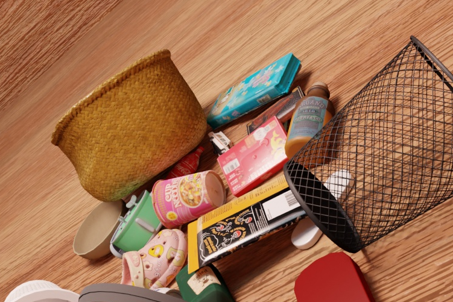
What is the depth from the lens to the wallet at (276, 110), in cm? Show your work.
Edge pixels: (248, 133), (304, 92)
Real size across the view ~ 12.6 cm
Size in the image = sqrt((304 - 248)**2 + (133 - 92)**2) = 69 px
Focal length ~ 550 px
Distance from the camera = focal length * real size / size in the image = 550 * 12.6 / 69 = 100.4 cm
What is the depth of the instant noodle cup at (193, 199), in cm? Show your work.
Edge pixels: (153, 207), (225, 192)
Real size across the view ~ 13.4 cm
Size in the image = sqrt((225 - 153)**2 + (207 - 192)**2) = 74 px
Distance from the camera = focal length * real size / size in the image = 550 * 13.4 / 74 = 99.6 cm
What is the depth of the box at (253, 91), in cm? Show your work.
Edge pixels: (206, 118), (300, 65)
Real size across the view ~ 21.7 cm
Size in the image = sqrt((300 - 206)**2 + (118 - 65)**2) = 108 px
Distance from the camera = focal length * real size / size in the image = 550 * 21.7 / 108 = 110.5 cm
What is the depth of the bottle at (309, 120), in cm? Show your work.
Edge pixels: (329, 91), (284, 149)
Real size across the view ~ 12.0 cm
Size in the image = sqrt((329 - 284)**2 + (149 - 91)**2) = 73 px
Distance from the camera = focal length * real size / size in the image = 550 * 12.0 / 73 = 90.4 cm
